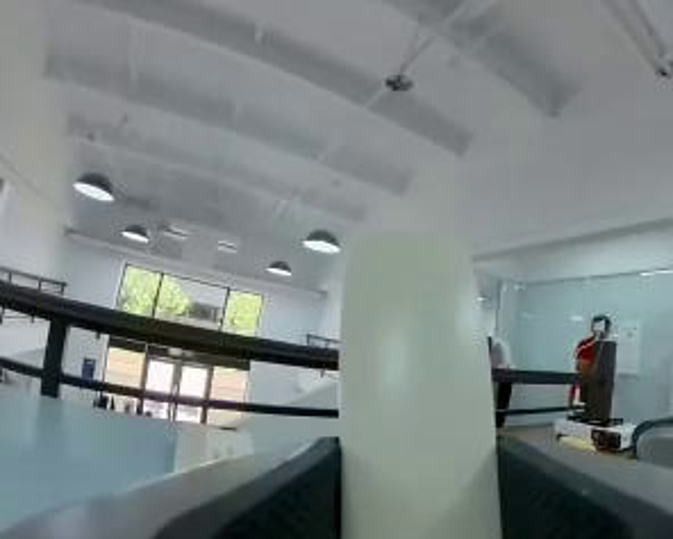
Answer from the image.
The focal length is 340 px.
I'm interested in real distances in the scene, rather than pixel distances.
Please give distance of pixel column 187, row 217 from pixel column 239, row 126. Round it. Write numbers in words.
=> three hundred centimetres
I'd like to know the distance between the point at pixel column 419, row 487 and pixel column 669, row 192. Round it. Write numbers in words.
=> three hundred one centimetres
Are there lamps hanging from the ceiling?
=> Yes, several dome-shaped lamps hang from the ceiling.
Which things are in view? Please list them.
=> Pendant lamps, a dark railing, windows, glass doors, people, a pale rounded object
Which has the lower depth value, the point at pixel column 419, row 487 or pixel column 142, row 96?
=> the point at pixel column 419, row 487
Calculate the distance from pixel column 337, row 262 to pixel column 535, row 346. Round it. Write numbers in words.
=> four hundred thirty-nine centimetres
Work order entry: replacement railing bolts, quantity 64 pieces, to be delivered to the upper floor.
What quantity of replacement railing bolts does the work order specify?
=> The work order specifies 64 pieces.
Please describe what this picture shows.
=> The picture shows a bright, high-ceilinged interior with a dark railing and large windows, seen from behind a pale, rounded object in the foreground.
